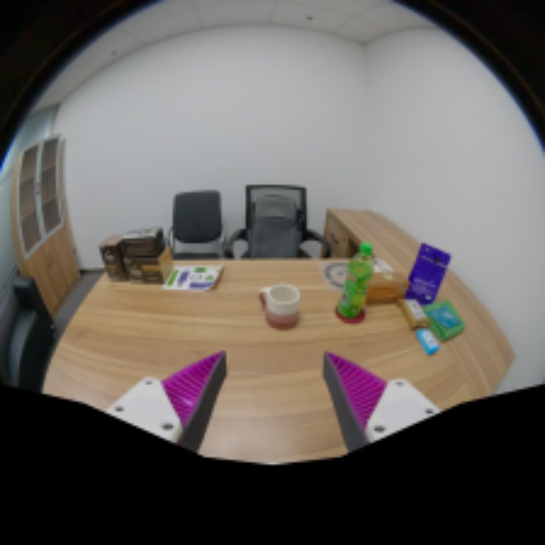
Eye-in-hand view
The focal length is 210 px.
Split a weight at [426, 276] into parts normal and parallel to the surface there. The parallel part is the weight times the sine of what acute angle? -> approx. 79°
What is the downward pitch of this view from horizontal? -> approx. 33°
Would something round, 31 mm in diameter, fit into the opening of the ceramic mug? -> yes
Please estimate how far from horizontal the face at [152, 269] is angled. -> approx. 89°
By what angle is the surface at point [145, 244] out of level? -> approx. 86°
